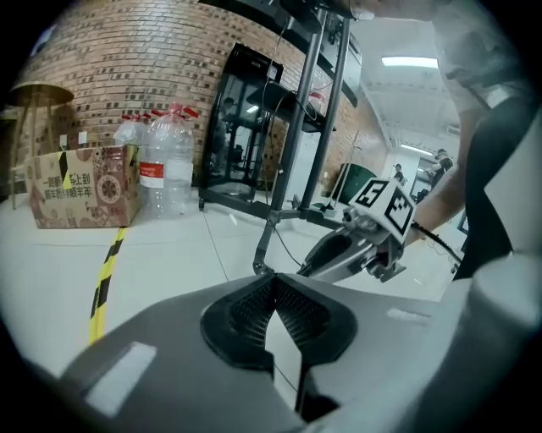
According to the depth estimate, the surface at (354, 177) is 72.5 in from the camera.
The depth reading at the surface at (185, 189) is 21.8 in.
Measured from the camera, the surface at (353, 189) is 74.9 in away.
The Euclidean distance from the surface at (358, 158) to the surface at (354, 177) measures 32.5 in.
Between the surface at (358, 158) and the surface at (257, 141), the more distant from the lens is the surface at (358, 158).
